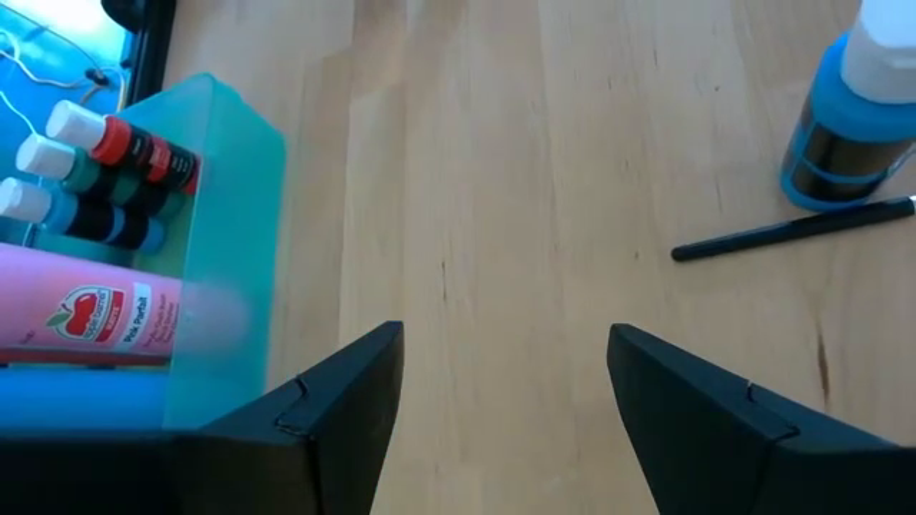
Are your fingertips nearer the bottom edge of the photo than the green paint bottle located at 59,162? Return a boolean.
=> True.
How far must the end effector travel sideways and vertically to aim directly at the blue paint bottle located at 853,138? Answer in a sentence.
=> Getting the TCP in line with the blue paint bottle located at 853,138 takes 4.1 in right and 1.7 in up.
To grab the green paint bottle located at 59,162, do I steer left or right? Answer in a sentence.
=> In the photo, the green paint bottle located at 59,162 is found to the left of the gripper.
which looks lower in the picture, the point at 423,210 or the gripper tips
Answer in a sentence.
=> The gripper tips are lower in the picture.
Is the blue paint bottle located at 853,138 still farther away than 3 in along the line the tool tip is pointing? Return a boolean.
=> false
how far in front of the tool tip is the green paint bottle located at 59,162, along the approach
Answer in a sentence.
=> Measured along the approach axis, the fingertips are short of the green paint bottle located at 59,162 by 8.8 in.
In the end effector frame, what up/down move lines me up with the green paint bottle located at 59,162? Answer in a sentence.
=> The vertical component of the green paint bottle located at 59,162's offset from the gripper axis, in the wrist image, is 0.5 in up.
